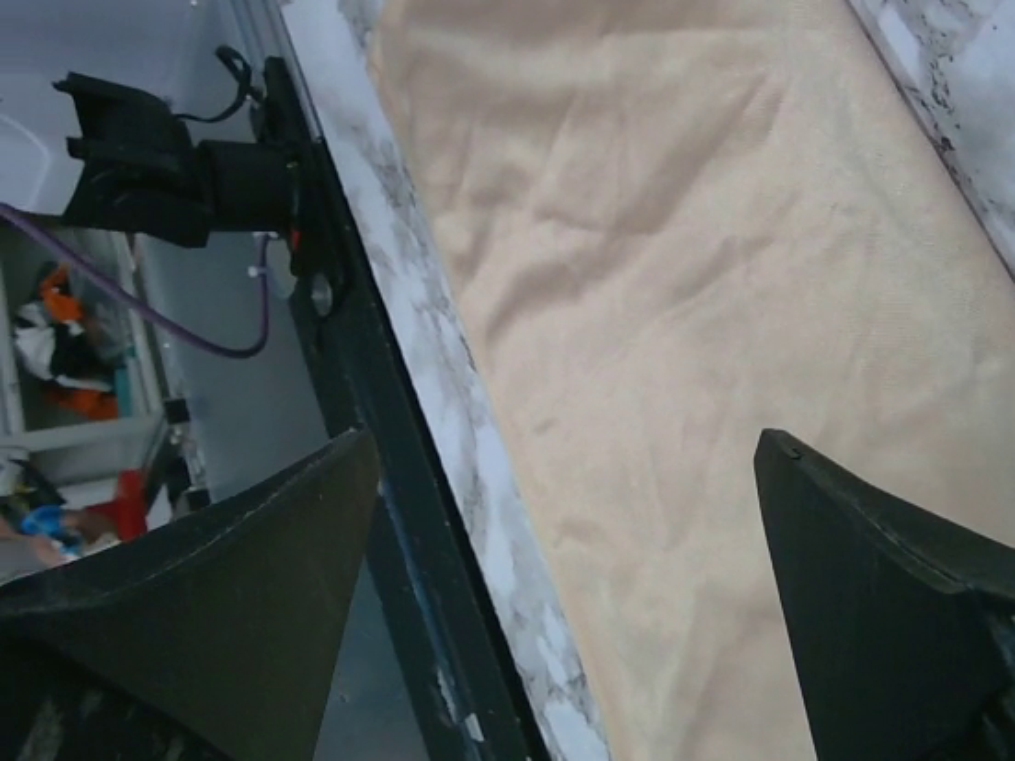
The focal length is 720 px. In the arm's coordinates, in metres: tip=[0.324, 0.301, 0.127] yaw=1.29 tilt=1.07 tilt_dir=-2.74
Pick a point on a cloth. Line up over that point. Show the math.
Cloth: pixel (708, 239)
Spot straight below the gripper: (852, 383)
Offset right in the image ≈ -0.056 m
Offset up in the image ≈ 0.046 m
Image right, in the arm's axes = (cos(yaw), sin(yaw)) = (cos(1.29), sin(1.29)) = (0.277, 0.961)
Image up, in the arm's axes = (-sin(yaw), cos(yaw)) = (-0.961, 0.277)
Move = offset right × image right + offset up × image up = -0.056 × (0.277, 0.961) + 0.046 × (-0.961, 0.277) = (-0.060, -0.041) m
Target = tip + move = (0.324, 0.301) + (-0.060, -0.041) = (0.264, 0.260) m
Distance to move = √((-0.060)² + (-0.041)²) = 0.073 m
Lined up already (within 0.02 m)? 0.073 ≥ 0.02, so no
